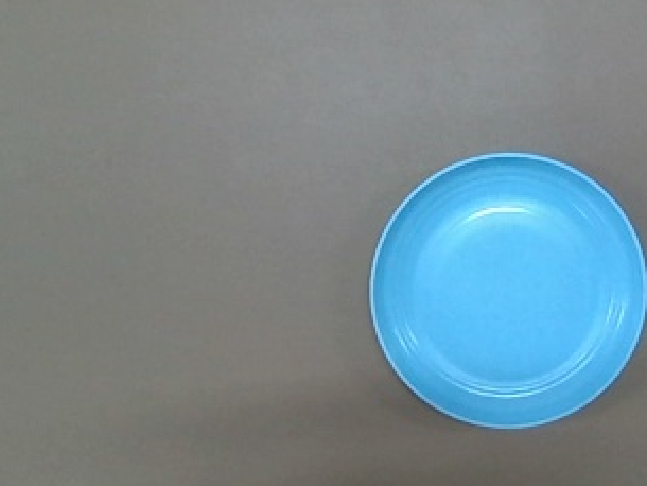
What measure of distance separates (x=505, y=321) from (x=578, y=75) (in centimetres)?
18.8

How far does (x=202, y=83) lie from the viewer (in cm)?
61.6

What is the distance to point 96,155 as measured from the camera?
630 mm

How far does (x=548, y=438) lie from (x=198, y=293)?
0.927ft

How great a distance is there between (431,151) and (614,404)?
233 mm

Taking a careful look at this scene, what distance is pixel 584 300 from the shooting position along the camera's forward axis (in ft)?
1.918

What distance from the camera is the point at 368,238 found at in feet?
1.996

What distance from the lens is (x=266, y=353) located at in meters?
0.624

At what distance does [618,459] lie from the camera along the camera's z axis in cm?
59.5

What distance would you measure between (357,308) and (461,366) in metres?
0.088

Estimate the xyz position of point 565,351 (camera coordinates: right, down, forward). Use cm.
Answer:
(17.8, 8.0, 58.7)

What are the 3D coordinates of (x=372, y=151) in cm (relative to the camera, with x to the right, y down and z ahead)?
(3.7, -6.7, 60.4)

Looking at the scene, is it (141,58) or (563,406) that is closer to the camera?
(563,406)

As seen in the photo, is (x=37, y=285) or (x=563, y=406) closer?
(x=563, y=406)

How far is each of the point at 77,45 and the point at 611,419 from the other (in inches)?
18.92

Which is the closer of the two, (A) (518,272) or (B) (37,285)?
(A) (518,272)

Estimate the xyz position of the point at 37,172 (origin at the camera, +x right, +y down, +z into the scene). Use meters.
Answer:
(-0.206, -0.051, 0.636)

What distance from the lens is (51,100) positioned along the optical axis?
631 millimetres

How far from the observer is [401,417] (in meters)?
0.614

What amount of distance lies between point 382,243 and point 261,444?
0.593 feet

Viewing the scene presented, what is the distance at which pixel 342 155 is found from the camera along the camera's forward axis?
1.991 feet
